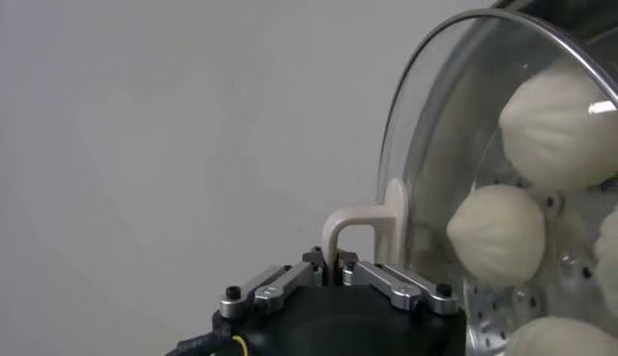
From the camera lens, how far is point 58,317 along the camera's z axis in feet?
1.71

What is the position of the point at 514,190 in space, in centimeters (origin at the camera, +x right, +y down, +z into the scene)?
(14.9, 0.7, 23.2)

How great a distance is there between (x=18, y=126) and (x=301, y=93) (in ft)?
1.46

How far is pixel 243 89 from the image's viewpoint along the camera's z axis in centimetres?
50.5

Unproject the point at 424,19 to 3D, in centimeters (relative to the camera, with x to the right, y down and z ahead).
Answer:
(18.3, -26.2, 51.4)

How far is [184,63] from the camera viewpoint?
49.7 cm

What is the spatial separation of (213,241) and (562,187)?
1.548 feet

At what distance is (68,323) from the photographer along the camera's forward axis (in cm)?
52.4

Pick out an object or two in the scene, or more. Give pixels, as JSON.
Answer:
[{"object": "cover handle", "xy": [364, 227]}]

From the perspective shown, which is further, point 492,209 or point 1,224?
point 1,224

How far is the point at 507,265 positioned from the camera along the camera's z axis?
0.22 meters

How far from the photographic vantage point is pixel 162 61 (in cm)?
49.5

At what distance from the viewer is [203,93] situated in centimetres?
50.2

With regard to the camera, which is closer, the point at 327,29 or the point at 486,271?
the point at 486,271

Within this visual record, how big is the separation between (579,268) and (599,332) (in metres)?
0.04

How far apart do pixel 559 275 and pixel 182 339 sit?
550 millimetres

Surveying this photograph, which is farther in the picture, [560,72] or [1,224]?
[1,224]

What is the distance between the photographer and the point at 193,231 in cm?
52.2
